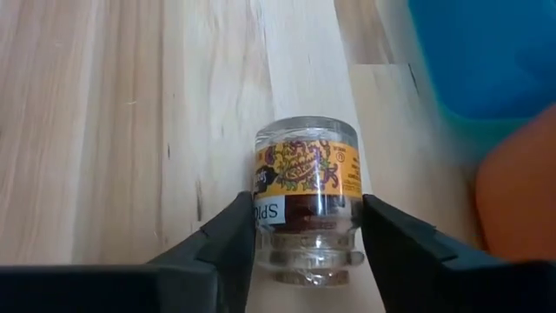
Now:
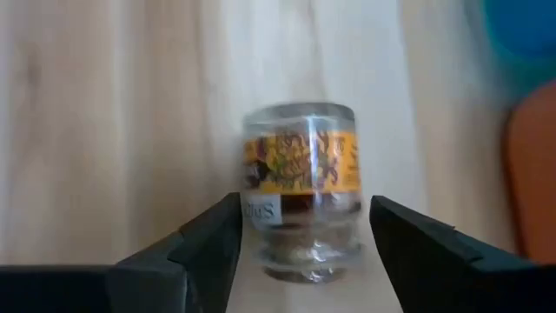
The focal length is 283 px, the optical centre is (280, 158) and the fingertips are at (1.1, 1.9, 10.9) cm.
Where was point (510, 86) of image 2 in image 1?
[464, 145]
